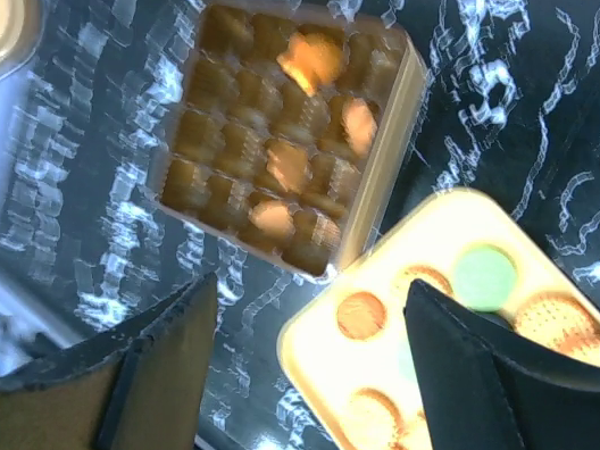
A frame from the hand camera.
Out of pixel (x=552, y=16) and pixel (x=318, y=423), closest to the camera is pixel (x=552, y=16).
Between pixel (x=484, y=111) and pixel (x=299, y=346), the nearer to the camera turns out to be pixel (x=484, y=111).
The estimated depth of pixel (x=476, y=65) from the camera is 31.6 cm.
